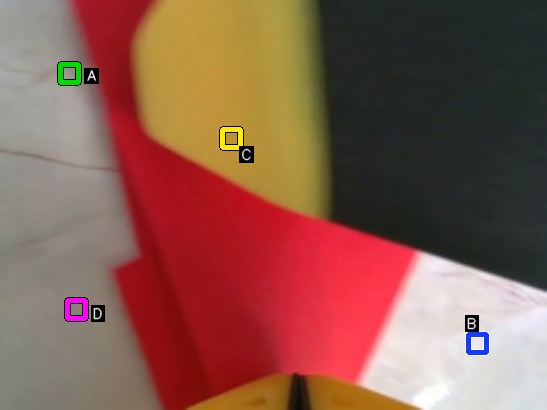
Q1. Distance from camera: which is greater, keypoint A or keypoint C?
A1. keypoint A

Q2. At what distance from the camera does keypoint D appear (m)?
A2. Its depth is about 0.080 m.

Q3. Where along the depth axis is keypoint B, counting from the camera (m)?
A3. Roughly 0.147 m from the viewpoint.

